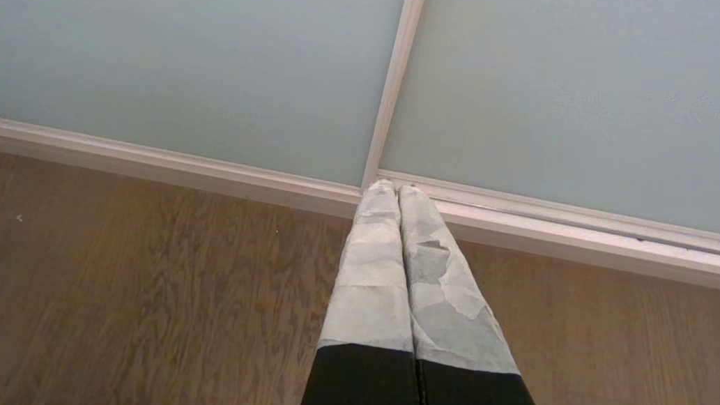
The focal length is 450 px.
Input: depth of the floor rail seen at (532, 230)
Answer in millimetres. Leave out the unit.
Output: 758
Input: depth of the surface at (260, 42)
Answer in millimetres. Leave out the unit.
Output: 473
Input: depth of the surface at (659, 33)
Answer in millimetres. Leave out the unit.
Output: 419
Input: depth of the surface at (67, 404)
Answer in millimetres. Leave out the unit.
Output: 616
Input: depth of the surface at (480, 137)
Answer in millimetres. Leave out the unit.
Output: 579
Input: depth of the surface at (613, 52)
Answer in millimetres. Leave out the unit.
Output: 442
